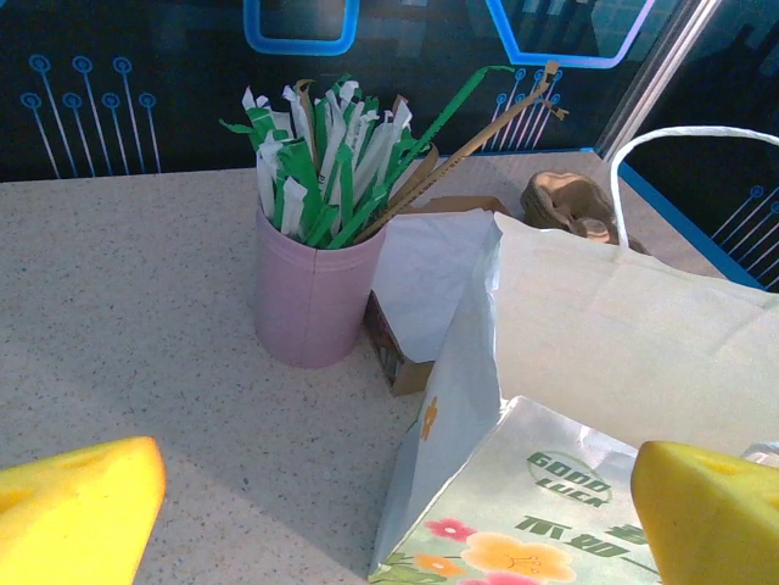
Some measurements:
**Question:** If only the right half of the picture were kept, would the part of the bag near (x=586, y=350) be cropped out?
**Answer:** no

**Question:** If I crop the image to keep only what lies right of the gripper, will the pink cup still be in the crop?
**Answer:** no

